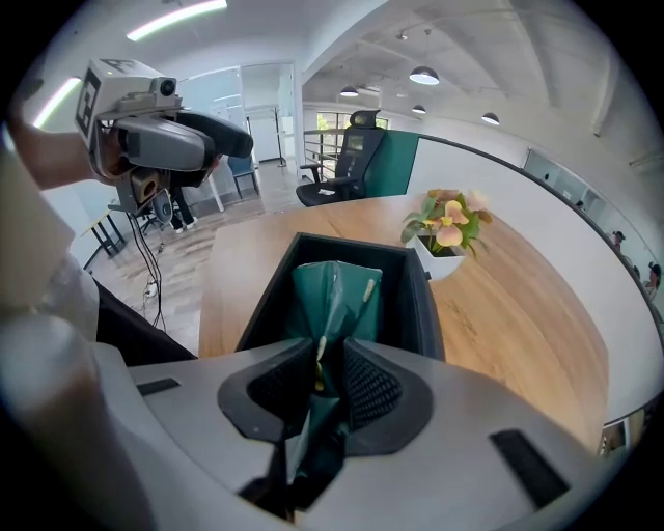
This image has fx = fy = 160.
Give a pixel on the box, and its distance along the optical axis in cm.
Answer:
<409, 302>, 12 centimeters
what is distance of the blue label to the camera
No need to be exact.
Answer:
not in this picture
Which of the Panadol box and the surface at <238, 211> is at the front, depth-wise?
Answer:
no Panadol box visible
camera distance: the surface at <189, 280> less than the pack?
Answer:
nope
